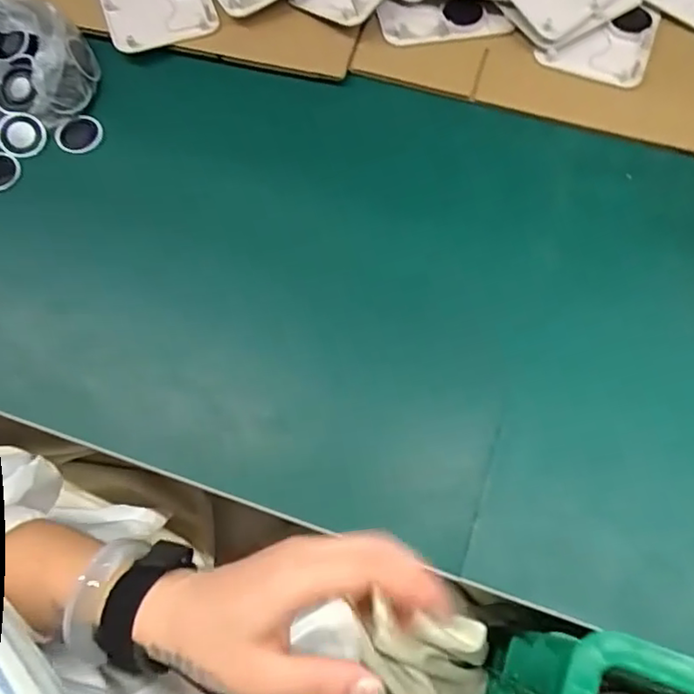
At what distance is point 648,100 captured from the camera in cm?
56.4

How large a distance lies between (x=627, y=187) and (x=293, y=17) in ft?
1.124

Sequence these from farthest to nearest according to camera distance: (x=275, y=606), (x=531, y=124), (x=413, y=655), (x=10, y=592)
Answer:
(x=531, y=124), (x=413, y=655), (x=10, y=592), (x=275, y=606)

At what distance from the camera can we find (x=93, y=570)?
348 mm

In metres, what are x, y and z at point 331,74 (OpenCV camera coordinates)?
(-0.014, -0.250, 0.567)

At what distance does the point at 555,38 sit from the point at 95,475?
1.913ft

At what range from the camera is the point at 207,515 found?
0.583 metres

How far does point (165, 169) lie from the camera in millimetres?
559

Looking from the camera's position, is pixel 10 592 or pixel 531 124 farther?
pixel 531 124

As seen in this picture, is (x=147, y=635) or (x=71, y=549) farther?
(x=71, y=549)

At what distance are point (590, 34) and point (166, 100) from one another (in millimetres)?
398

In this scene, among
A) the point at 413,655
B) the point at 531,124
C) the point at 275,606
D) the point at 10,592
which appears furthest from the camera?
the point at 531,124

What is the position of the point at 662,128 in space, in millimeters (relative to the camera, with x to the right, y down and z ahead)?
(291, -201, 570)

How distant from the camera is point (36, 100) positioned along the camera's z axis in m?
0.537

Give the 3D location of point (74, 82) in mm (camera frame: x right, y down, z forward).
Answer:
(-242, -235, 548)

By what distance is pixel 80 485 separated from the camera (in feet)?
1.875

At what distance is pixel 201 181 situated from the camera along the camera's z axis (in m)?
0.562

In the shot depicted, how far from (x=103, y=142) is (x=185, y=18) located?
0.145 m

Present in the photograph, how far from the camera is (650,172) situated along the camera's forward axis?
20.72 inches

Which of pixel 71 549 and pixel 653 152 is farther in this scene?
pixel 653 152

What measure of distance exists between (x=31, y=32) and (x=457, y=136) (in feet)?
1.307

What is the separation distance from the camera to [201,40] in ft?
1.886

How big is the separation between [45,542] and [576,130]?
51.8cm
